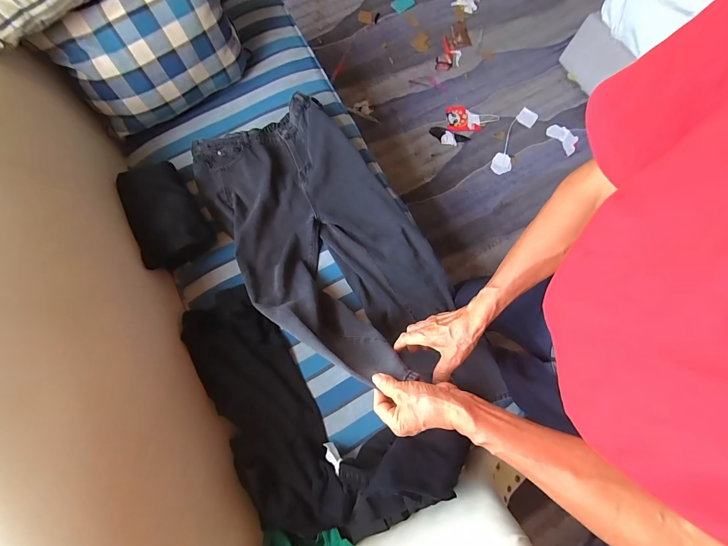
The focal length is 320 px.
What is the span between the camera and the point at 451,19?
1.505m

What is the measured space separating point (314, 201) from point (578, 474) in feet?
2.580

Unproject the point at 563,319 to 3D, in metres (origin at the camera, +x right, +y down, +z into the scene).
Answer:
(0.201, 0.047, 0.317)

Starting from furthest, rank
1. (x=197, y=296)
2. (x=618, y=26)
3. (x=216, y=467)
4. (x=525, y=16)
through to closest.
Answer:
(x=525, y=16) → (x=618, y=26) → (x=197, y=296) → (x=216, y=467)

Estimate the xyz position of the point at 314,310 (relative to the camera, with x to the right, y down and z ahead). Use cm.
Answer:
(-10.5, 7.9, 66.5)

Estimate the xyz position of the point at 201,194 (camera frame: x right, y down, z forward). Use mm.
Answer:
(-447, -217, 867)

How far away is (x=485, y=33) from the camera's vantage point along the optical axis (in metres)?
1.431

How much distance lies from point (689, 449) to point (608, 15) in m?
1.505

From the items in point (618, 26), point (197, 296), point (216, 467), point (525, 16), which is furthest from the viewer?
point (525, 16)

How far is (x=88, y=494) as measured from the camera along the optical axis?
0.514 meters

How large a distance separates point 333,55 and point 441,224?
1025 millimetres

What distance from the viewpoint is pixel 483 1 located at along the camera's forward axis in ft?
4.953

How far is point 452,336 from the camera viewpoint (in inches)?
17.87

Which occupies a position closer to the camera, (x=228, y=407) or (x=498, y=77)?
(x=228, y=407)

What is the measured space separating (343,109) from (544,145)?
0.916m

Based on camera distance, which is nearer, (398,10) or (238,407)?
(238,407)

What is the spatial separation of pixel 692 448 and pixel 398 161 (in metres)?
1.305

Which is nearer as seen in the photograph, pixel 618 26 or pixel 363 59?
pixel 618 26

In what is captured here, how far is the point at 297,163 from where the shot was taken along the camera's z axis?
2.924 ft

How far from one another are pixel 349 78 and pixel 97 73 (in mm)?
984

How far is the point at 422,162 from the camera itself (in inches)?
53.73

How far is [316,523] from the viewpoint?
61.5 cm

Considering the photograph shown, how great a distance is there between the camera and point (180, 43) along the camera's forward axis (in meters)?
0.764
